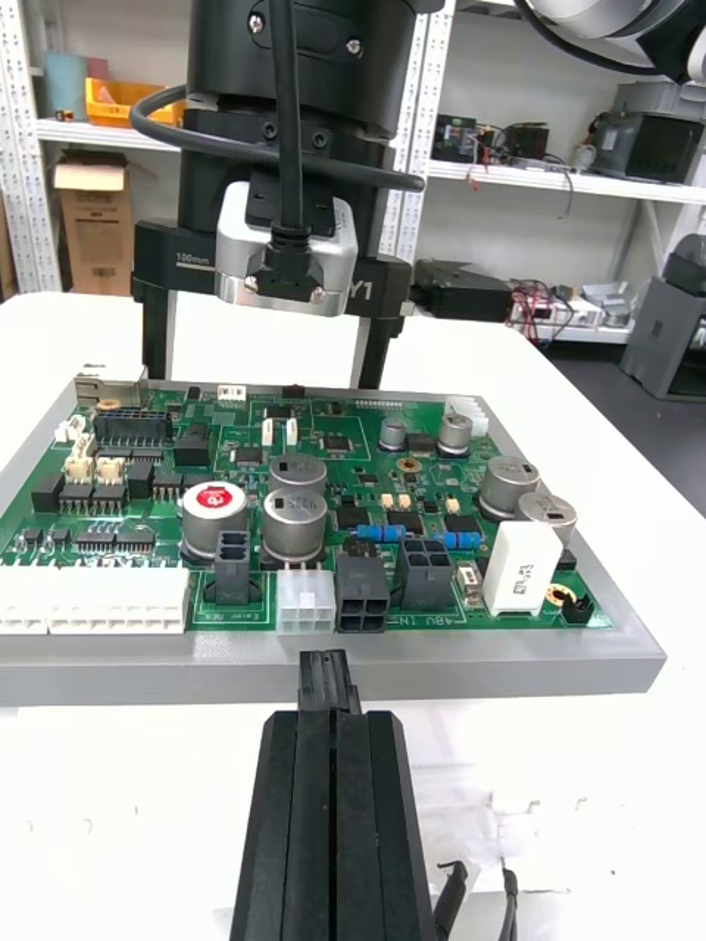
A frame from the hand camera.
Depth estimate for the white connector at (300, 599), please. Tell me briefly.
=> Estimated at 5.7 inches.
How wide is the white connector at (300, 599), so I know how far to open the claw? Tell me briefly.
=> The white connector at (300, 599): about 0.6 inches.
